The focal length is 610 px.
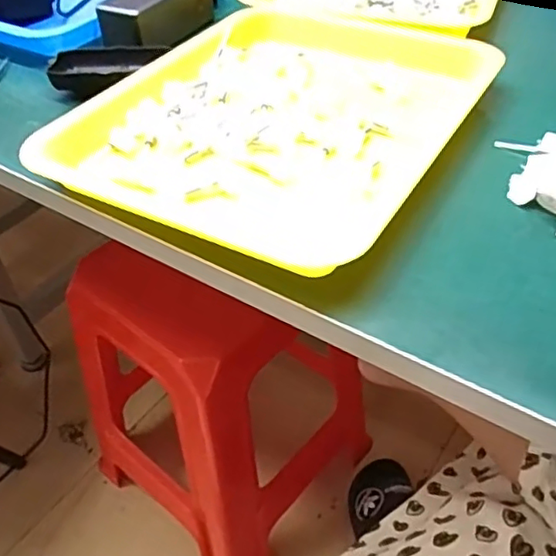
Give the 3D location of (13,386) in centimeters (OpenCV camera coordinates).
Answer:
(-54.2, 22.2, 124.2)

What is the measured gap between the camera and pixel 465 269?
1.184 ft

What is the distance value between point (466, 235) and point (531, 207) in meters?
0.06

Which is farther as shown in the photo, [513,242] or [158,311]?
[158,311]

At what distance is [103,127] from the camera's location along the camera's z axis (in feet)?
1.52

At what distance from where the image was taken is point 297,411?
3.392 feet

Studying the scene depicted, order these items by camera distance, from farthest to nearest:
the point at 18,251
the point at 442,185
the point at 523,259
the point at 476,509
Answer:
the point at 18,251, the point at 476,509, the point at 442,185, the point at 523,259

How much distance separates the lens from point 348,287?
351mm

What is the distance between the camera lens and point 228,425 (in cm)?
71.9

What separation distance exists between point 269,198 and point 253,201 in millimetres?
12

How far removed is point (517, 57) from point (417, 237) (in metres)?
0.30

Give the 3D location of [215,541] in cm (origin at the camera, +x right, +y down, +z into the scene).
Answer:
(-9.1, 38.1, 87.8)

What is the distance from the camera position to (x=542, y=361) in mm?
310

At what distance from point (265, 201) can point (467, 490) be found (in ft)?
1.03

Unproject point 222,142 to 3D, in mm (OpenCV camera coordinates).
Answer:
(-42, -102, 456)

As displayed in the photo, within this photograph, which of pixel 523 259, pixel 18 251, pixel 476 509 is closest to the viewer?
pixel 523 259

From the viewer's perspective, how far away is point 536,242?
0.38 meters

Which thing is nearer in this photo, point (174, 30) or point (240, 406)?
point (174, 30)

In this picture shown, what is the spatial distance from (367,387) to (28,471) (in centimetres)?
62.0

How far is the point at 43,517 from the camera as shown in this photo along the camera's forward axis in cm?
103.3

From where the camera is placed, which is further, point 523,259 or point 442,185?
point 442,185

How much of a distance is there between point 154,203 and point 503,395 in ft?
0.82

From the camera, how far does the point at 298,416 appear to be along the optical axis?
1032 mm
